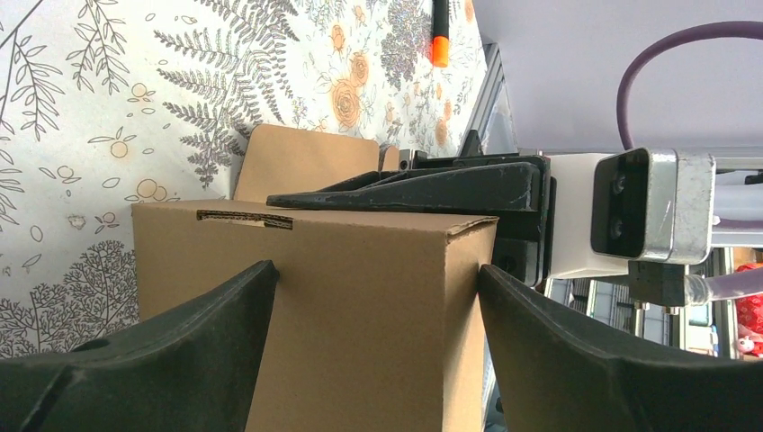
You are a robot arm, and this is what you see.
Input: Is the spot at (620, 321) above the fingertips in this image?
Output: No.
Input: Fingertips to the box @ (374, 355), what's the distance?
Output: Looks like 3.5 centimetres.
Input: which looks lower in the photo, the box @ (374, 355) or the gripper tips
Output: The box @ (374, 355) is lower in the photo.
